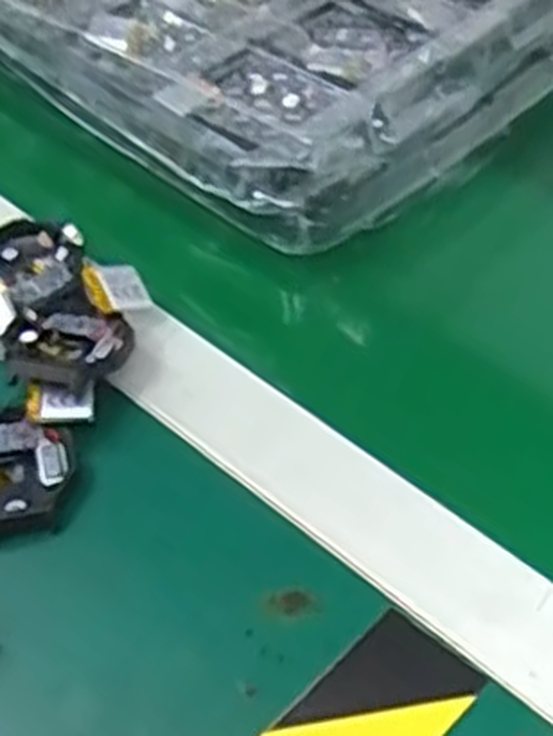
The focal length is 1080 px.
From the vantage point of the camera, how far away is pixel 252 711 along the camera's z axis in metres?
0.332

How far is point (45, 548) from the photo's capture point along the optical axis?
37.6cm

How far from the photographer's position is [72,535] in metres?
0.380

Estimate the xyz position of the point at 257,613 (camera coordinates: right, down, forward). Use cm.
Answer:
(-0.6, 8.2, 35.5)

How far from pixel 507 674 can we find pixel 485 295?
1.011 feet

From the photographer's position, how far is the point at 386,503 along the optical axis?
38.6 cm

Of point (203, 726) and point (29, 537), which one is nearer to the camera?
point (203, 726)

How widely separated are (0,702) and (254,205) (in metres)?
0.217

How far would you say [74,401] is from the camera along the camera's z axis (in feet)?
1.316

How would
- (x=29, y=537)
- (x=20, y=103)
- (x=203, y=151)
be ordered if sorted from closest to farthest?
(x=29, y=537) < (x=203, y=151) < (x=20, y=103)

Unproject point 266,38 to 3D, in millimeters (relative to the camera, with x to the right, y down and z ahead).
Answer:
(-5, -148, 490)

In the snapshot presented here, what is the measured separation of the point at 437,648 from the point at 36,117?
399 millimetres

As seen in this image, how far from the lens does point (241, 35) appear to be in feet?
1.610

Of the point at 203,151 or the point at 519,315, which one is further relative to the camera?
the point at 519,315

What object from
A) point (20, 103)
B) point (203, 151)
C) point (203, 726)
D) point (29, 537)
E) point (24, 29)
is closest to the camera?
point (203, 726)

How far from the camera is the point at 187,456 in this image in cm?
39.7

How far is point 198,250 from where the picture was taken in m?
0.565

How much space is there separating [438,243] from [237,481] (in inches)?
9.60

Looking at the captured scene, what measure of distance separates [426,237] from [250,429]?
20.9 centimetres

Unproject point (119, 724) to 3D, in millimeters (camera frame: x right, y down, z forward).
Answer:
(-49, 111, 330)

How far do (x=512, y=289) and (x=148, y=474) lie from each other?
0.302 metres

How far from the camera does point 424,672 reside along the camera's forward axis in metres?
0.338

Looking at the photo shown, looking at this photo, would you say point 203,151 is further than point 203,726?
Yes
